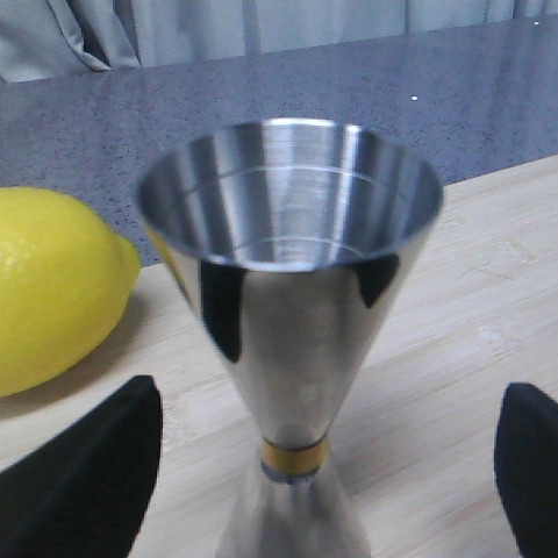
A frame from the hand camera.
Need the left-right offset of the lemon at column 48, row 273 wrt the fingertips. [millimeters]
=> Left 84 mm
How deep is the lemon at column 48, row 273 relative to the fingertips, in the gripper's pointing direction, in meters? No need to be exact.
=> About 0.06 m
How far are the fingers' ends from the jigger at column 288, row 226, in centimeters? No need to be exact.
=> About 4 cm
